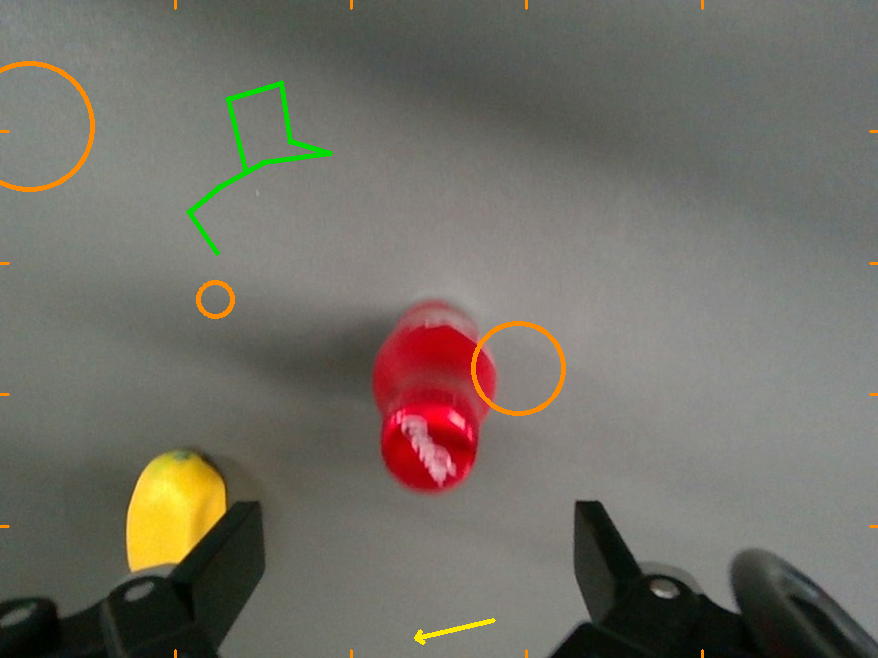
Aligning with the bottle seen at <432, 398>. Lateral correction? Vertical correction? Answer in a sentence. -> You'd go 6 millimetres right and 35 millimetres up.
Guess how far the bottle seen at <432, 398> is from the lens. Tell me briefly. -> 146 millimetres from the camera.
